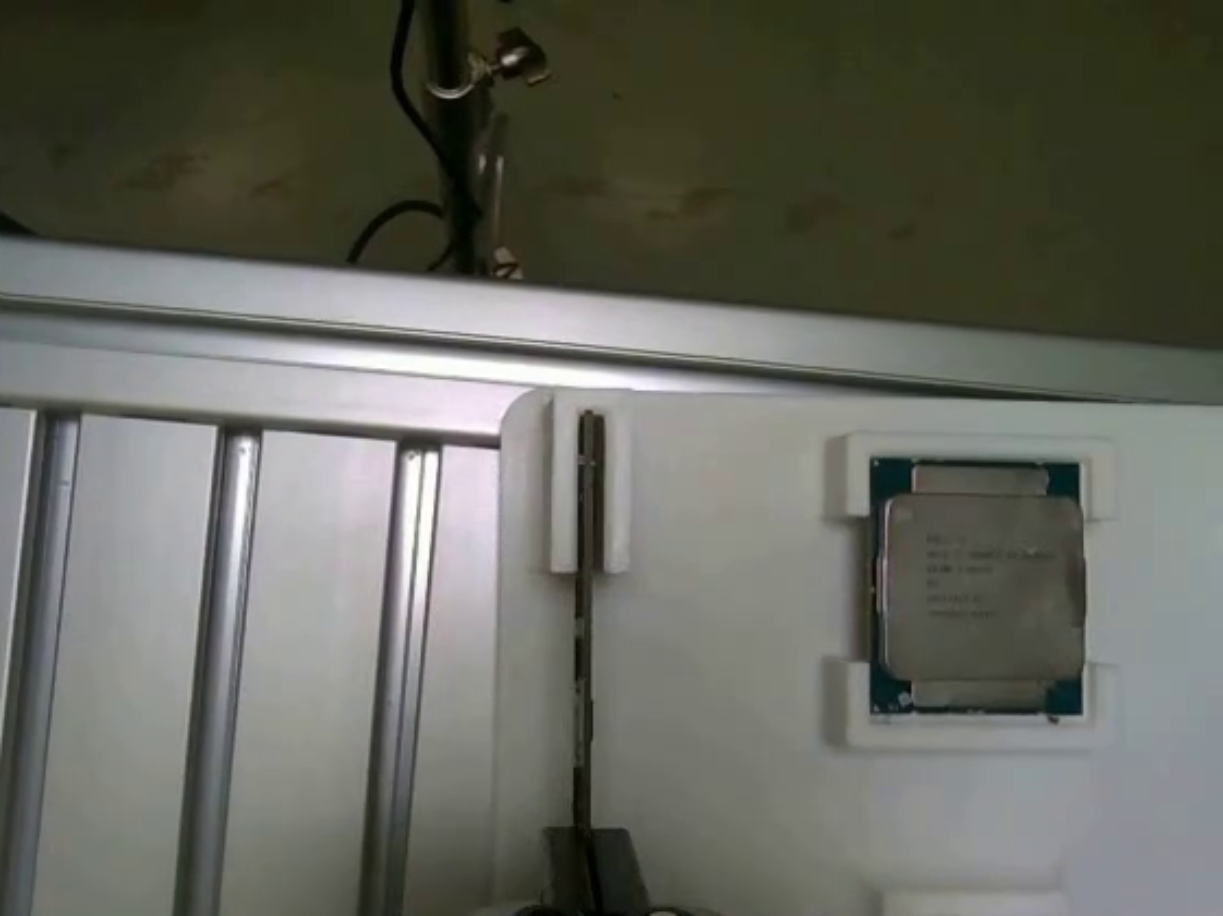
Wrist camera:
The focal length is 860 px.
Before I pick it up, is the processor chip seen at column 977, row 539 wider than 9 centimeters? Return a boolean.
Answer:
false
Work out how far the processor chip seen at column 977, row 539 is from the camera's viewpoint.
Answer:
18 centimeters
